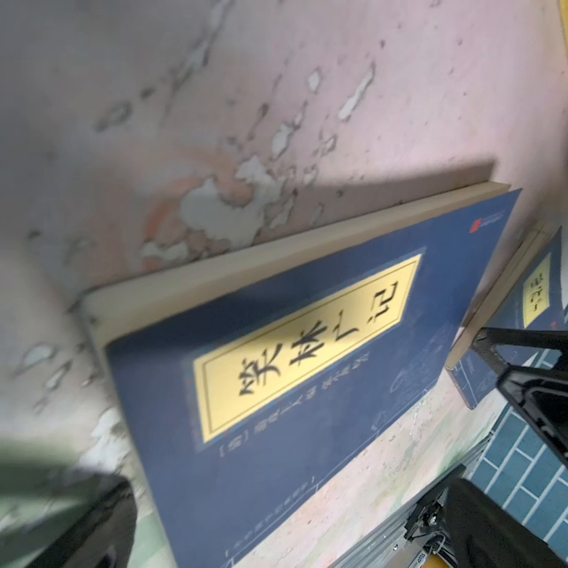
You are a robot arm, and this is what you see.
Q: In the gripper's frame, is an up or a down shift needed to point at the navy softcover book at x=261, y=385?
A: Up
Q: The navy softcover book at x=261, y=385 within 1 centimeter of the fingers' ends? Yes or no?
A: No
